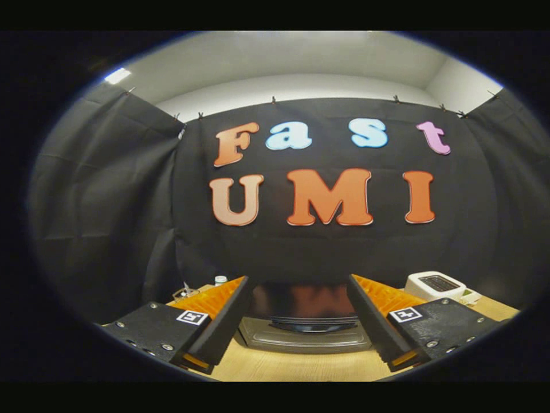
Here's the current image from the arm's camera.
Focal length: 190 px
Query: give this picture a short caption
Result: gripper facing colorful letters on a black curtain
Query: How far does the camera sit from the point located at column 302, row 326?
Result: 27.6 centimetres
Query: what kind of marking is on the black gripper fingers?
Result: black and white square tags
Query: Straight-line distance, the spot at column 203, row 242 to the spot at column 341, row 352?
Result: 82.2 centimetres
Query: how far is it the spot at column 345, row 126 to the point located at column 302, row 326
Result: 83.9 centimetres
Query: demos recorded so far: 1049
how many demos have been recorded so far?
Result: 1049 demos
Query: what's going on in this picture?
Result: a fisheye view shows two gripper jaws with orange inner parts over a wooden table, in front of a black curtain with colorful letters on it.
